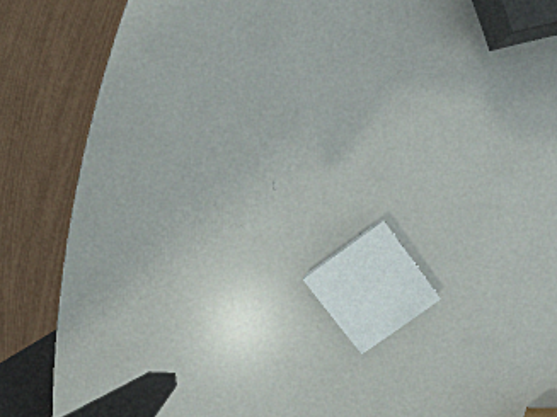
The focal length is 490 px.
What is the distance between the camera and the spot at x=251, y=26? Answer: 0.233m
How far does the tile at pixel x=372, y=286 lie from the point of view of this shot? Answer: 0.226m
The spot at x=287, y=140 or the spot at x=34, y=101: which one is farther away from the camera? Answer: the spot at x=34, y=101
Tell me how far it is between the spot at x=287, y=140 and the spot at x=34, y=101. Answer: 1.297m
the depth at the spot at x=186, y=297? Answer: 0.251m
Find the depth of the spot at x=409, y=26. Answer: 0.221m
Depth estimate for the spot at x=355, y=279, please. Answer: 0.227m
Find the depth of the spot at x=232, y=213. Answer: 0.243m
